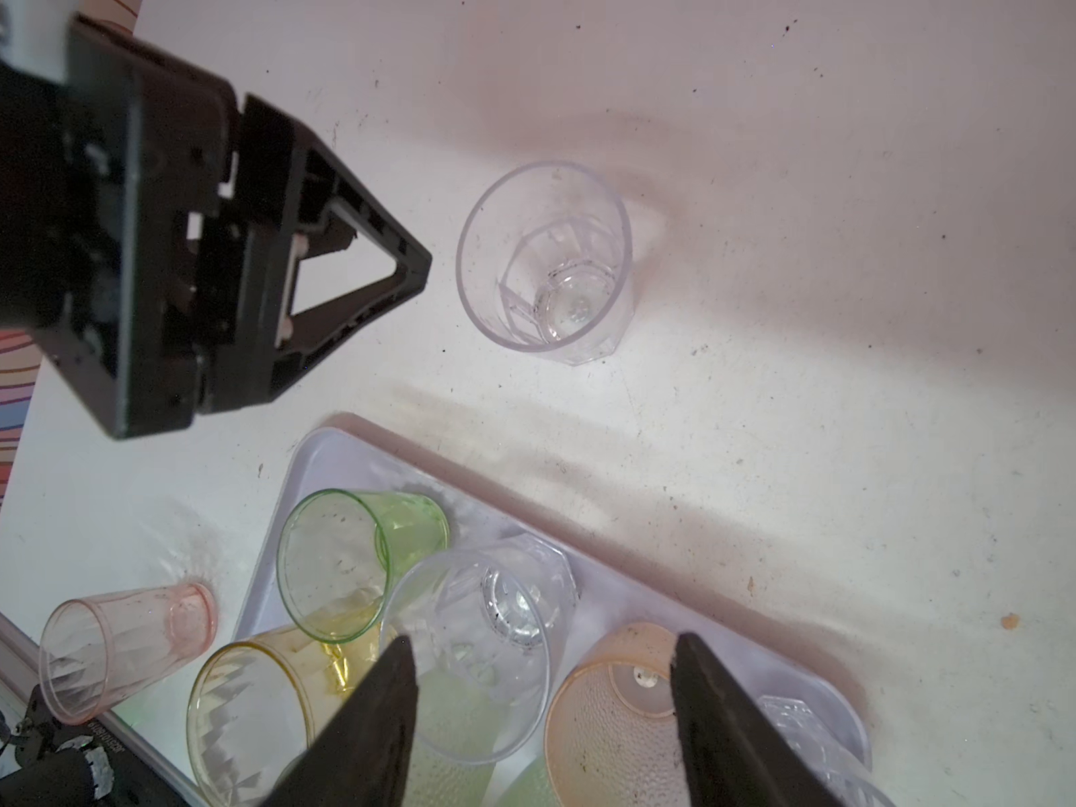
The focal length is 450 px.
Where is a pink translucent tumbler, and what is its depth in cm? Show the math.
Location: (121, 640)
Edges: (99, 596), (148, 684)
Apparent span = √((148 - 99)² + (684 - 596)²) = 101 px
True span ≈ 7.0 cm
Distance from the camera = focal length · true span / apparent span = 450 · 7.0 / 101 = 31.2 cm
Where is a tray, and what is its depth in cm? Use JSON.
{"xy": [336, 460], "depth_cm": 34.0}
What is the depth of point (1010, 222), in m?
0.232
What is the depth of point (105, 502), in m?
0.409
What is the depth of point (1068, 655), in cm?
20.7
